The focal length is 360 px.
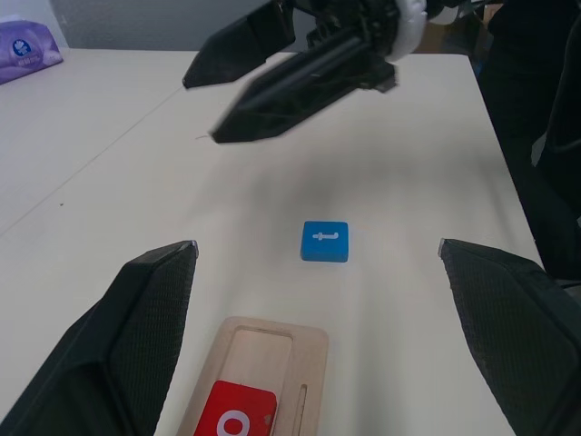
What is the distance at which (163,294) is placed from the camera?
0.08 m

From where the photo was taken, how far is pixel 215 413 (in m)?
0.17

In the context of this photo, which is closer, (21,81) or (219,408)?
(219,408)

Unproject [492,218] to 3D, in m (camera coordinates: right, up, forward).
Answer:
(0.164, 0.002, 0.288)

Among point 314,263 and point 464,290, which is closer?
point 464,290

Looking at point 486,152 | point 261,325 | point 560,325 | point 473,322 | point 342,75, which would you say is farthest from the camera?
point 486,152

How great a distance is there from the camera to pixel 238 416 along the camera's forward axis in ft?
0.57

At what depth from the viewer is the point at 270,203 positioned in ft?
1.03

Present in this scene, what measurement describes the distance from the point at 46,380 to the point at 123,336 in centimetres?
1.3

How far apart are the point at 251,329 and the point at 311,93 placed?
14.1 cm

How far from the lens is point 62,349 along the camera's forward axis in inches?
2.37

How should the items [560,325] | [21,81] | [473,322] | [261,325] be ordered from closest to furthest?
1. [560,325]
2. [473,322]
3. [261,325]
4. [21,81]

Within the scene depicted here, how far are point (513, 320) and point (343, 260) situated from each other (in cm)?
18.7

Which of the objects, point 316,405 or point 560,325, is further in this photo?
point 316,405

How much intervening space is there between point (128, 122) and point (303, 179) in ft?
0.88

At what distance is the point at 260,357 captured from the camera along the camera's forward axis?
0.666 ft

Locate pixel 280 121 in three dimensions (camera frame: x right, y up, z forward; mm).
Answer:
(-5, 44, 157)

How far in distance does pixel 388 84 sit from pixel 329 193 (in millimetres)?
153

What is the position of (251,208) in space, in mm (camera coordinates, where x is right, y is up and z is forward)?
(-34, 11, 309)

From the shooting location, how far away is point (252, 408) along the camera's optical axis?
177 mm

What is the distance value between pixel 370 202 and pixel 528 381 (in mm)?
250

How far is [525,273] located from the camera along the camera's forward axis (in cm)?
7.3

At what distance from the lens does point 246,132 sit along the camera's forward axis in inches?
6.26
